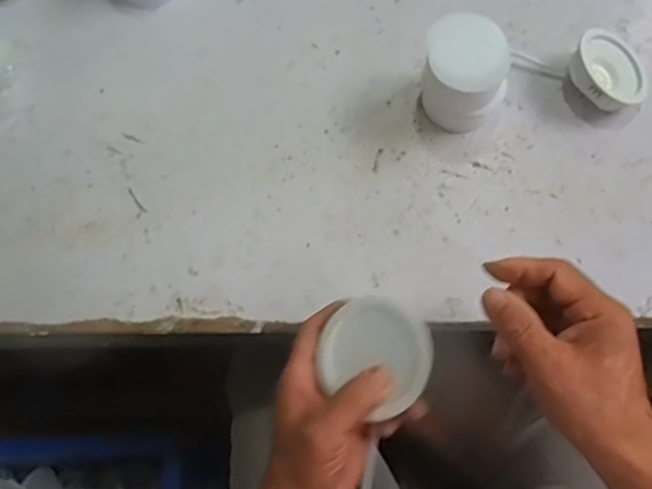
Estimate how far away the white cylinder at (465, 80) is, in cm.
47.6
